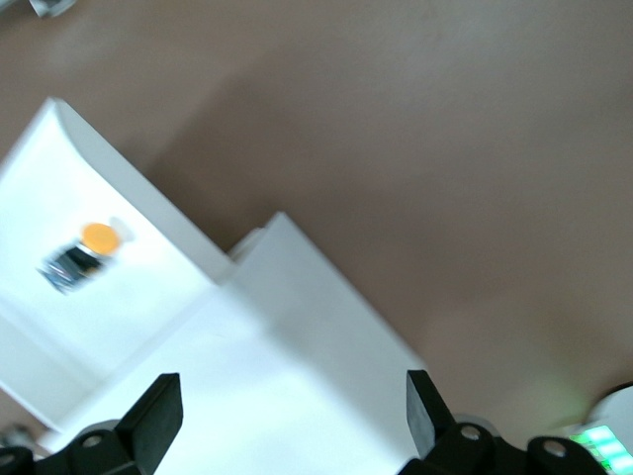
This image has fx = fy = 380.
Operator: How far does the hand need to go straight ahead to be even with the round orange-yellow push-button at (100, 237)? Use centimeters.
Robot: 22
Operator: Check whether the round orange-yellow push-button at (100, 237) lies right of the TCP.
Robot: no
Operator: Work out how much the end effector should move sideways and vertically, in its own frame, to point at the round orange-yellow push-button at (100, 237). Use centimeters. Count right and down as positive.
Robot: -20, -4
